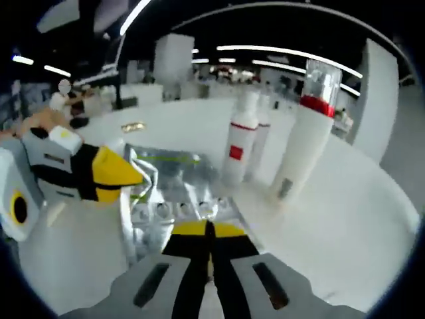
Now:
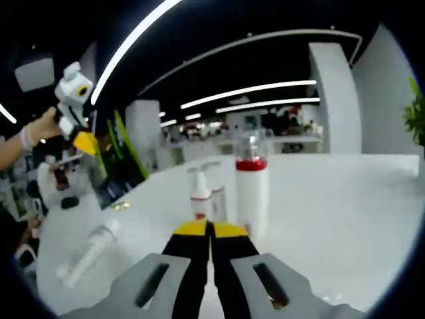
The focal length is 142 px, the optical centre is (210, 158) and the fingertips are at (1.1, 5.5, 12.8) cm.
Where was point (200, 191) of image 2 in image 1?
[247, 117]
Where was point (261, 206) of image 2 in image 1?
[311, 163]
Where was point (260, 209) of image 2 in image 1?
[308, 166]
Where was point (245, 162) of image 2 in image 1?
[315, 100]
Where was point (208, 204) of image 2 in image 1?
[250, 138]
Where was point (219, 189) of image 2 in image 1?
[266, 125]
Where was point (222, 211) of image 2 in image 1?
[257, 157]
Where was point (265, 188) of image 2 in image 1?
[325, 141]
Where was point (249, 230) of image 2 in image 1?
[287, 189]
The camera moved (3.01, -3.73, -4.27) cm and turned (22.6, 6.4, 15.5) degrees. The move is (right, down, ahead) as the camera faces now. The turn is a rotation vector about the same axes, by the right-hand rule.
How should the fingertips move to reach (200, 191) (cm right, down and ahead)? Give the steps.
Match in image 1: (247, 117)
Lens distortion: small
With the camera's turn undone = (247, 117) rotated by (-22.6, -6.4, -15.5) degrees = (225, 168)
Disparity in x = 225 - 200 = 25 px
Pixels from centre = 225 - 210 = 15 px
Depth = (focal length * move right - pixels from centre * move ahead) / disparity = (142 * 3.01 - 15 * (-4.27)) / 25 = (427.42 - (-64.05)) / 25 = 491.47 / 25 = 19.7 cm
Right of the camera = (x - centre x) * depth / focal length = (200 - 210) * 19.7 / 142 = -1.4 cm
Down from the camera = (y - centre y) * depth / focal length = (191 - 158) * 19.7 / 142 = 4.6 cm
Offset = (right, down, depth) - fingertips = (-1.4, 4.6, 19.7) - (1.1, 5.5, 12.8) = (-2.5, -0.9, 6.9) cm
Between the fingers? no
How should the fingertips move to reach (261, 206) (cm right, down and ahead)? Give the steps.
Match in image 1: (311, 163)
Lens distortion: too large to triangulate
Depth ≈ 16.8 cm
Right of the camera ≈ 6.6 cm
Down from the camera ≈ 6.1 cm
Offset = (right, down, depth) - fingertips = (6.6, 6.1, 16.8) - (1.1, 5.5, 12.8) = (5.5, 0.6, 4.0) cm
Between the fingers? no
